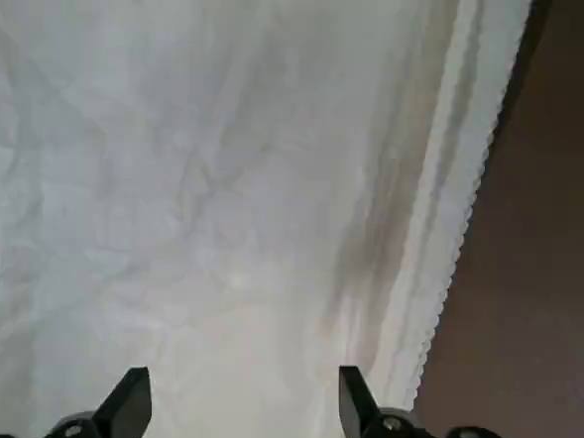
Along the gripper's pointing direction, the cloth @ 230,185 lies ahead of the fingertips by 9 cm.
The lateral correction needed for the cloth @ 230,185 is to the left.
